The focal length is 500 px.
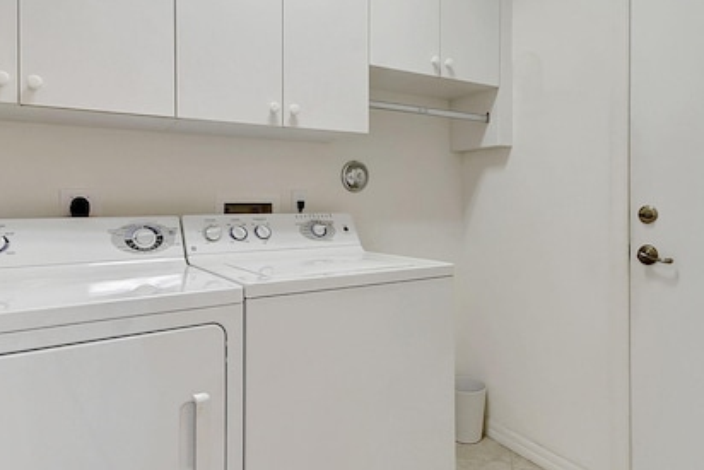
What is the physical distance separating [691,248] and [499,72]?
109 centimetres

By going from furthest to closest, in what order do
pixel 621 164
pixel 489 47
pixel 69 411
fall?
pixel 489 47
pixel 621 164
pixel 69 411

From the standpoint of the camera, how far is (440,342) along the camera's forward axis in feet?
5.28

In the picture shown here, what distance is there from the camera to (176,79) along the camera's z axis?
150 cm

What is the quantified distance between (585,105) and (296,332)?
147cm

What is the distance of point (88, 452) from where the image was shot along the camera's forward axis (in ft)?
3.68

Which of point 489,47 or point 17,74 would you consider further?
point 489,47

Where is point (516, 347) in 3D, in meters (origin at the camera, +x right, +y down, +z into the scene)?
(0.77, 0.52, 2.35)

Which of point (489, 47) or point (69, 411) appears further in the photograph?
point (489, 47)

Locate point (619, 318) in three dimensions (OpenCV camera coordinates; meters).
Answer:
(1.01, 0.31, 1.89)

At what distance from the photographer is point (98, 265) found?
1577 mm

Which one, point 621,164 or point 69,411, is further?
point 621,164

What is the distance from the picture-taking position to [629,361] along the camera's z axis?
74.0 inches

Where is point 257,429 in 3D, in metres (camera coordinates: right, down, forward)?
(-0.24, 0.48, 1.30)

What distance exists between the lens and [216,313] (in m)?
1.23

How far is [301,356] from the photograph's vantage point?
135 centimetres

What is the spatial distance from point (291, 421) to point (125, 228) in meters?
0.84

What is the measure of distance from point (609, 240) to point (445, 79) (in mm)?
925

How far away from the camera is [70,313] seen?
1078 millimetres

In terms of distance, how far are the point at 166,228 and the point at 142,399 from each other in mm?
712

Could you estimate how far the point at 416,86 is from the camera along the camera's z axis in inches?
87.5

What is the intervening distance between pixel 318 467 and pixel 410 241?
1.29 m

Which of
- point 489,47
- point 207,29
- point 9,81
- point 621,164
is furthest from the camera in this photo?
point 489,47
